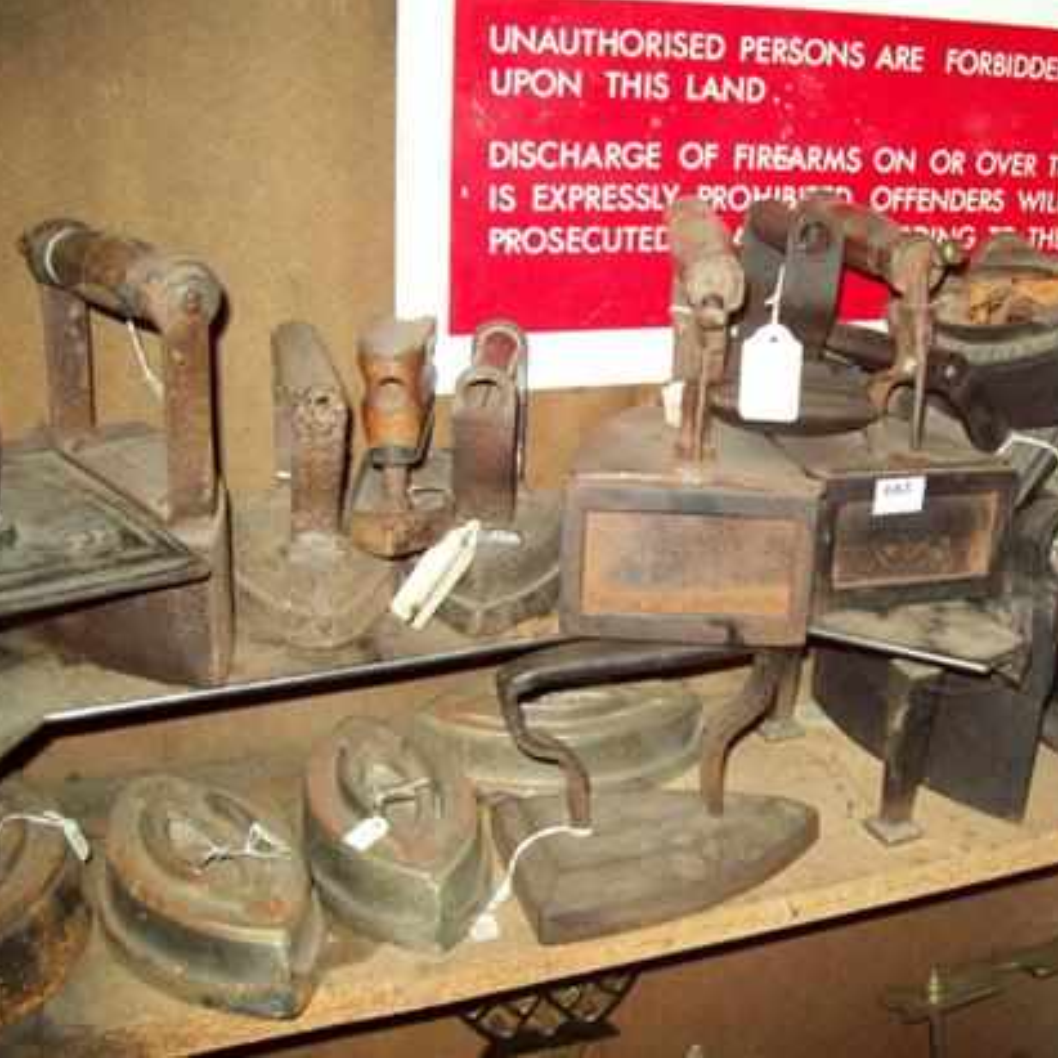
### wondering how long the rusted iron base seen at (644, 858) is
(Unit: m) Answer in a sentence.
In the real world, the longest dimension of the rusted iron base seen at (644, 858) is about 0.17 meters.

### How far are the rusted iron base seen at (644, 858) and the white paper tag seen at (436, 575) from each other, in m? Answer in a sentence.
Taking depth into account, the rusted iron base seen at (644, 858) and the white paper tag seen at (436, 575) are 0.21 meters apart.

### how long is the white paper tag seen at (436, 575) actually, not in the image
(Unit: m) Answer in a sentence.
Measured along its longest side, the white paper tag seen at (436, 575) is about 0.06 meters.

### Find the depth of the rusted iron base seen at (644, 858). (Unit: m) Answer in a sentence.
From the lens, the rusted iron base seen at (644, 858) is about 1.26 meters away.

